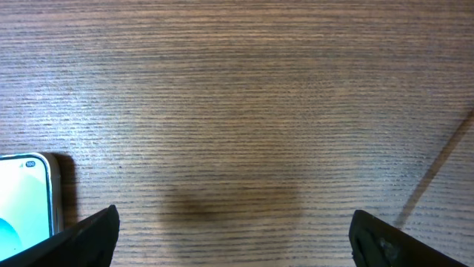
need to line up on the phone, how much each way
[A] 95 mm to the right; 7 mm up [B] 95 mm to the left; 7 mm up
B
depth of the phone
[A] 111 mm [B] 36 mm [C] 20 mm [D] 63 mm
A
